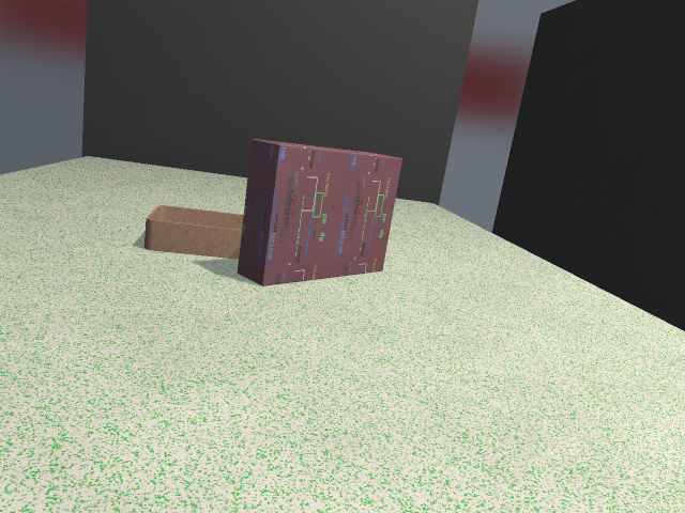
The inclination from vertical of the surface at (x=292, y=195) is 0 deg.
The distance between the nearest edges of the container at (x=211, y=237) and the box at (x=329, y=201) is 2.2 cm.
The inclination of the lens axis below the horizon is 13 deg.
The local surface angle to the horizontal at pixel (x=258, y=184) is 90 deg.
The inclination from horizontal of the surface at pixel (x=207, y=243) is 90 deg.
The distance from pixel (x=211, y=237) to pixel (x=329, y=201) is 11.9 cm.
